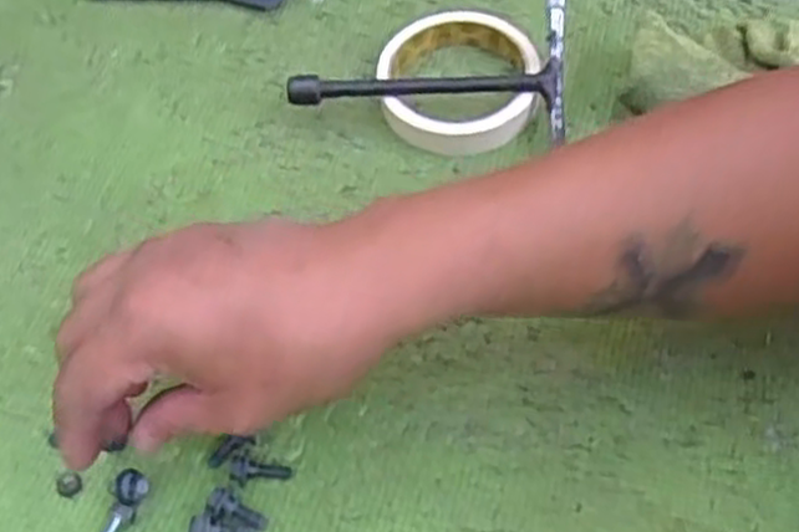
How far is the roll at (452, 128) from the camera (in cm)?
52.1
